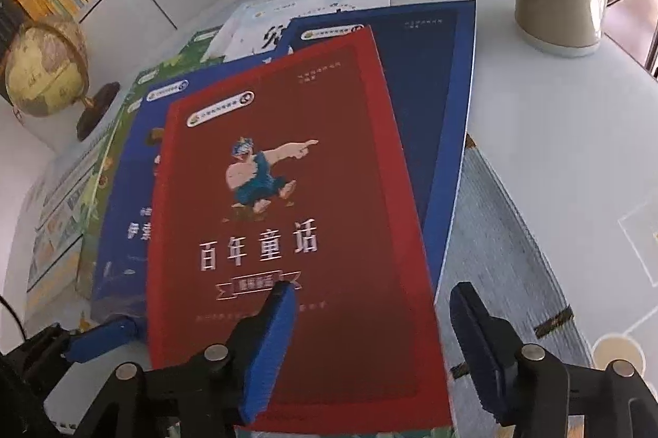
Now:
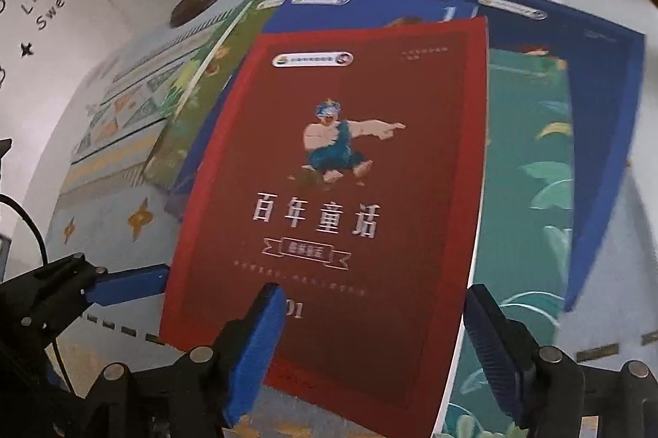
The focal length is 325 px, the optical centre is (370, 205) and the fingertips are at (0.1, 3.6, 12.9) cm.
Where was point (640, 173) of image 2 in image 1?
[491, 149]
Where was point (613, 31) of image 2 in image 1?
[437, 10]
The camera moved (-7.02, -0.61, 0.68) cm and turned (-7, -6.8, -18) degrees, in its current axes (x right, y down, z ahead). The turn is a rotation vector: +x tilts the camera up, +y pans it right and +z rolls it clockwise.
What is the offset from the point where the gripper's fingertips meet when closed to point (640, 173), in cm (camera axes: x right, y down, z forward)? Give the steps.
Match in image 1: (491, 149)
Lens distortion: too large to triangulate
Estimated depth ≈ 14.4 cm
Right of the camera ≈ 16.3 cm
Down from the camera ≈ -1.9 cm
Offset = (right, down, depth) − fingertips = (16.3, -1.9, 14.4) − (0.1, 3.6, 12.9) = (16.2, -5.5, 1.5) cm
Between the fingers? no
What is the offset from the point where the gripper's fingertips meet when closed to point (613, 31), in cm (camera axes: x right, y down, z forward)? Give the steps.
Match in image 1: (437, 10)
Lens distortion: too large to triangulate
Estimated depth ≈ 17.1 cm
Right of the camera ≈ 19.0 cm
Down from the camera ≈ -13.6 cm
Offset = (right, down, depth) − fingertips = (19.0, -13.6, 17.1) − (0.1, 3.6, 12.9) = (18.9, -17.2, 4.2) cm
Between the fingers? no
